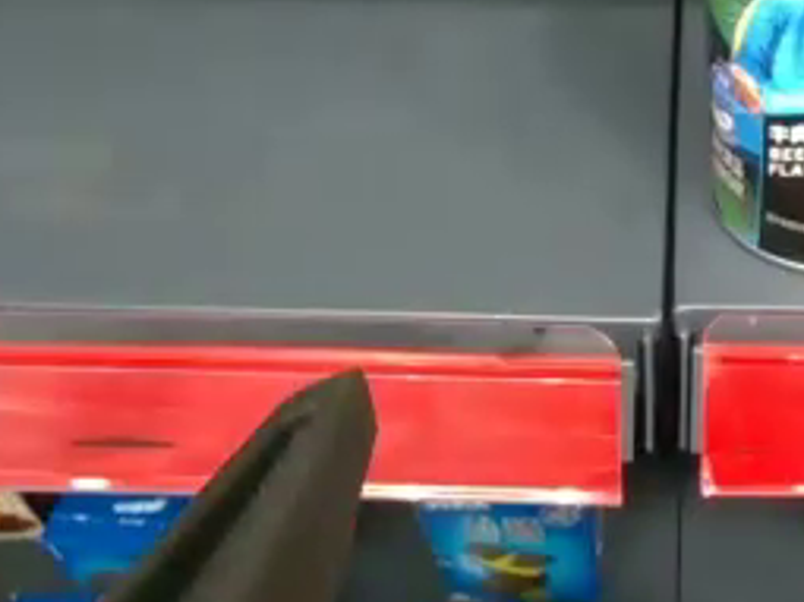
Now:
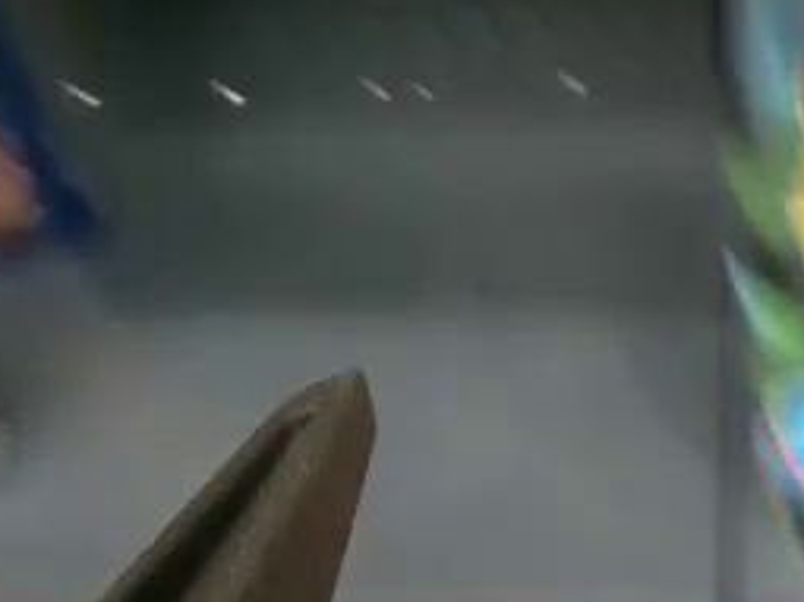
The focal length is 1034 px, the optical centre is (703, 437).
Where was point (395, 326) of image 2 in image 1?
[266, 12]
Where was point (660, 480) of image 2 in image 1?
[591, 178]
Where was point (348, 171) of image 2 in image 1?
out of view
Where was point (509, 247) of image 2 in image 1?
out of view
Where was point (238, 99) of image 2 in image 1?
out of view
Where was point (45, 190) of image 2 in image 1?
out of view
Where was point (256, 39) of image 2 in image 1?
out of view
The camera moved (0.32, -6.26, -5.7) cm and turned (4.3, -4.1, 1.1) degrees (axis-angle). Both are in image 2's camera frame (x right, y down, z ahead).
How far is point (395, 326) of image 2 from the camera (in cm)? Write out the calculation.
Same point in image 1: (266, 12)
Lens distortion: small
Without the rotation = (266, 12) rotated by (-4.3, 4.1, -1.1) degrees = (354, 117)
Shift in y = 117 - 326 = -209 px
Pixels from centre = 117 - 437 = -320 px
Depth = (focal length · move down - pixels from centre · move ahead) / shift = (1034 · (-6.26) - (-320) · (-5.7)) / (-209) = (-6472.84 - 1824) / (-209) = -8296.84 / (-209) = 39.7 cm
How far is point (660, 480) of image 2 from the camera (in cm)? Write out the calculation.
Same point in image 1: (591, 178)
Lens distortion: small
Without the rotation = (591, 178) rotated by (-4.3, 4.1, -1.1) degrees = (662, 262)
Shift in y = 262 - 480 = -218 px
Pixels from centre = 262 - 437 = -175 px
Depth = (focal length · move down - pixels from centre · move ahead) / shift = (1034 · (-6.26) - (-175) · (-5.7)) / (-218) = (-6472.84 - 997.5) / (-218) = -7470.34 / (-218) = 34.3 cm
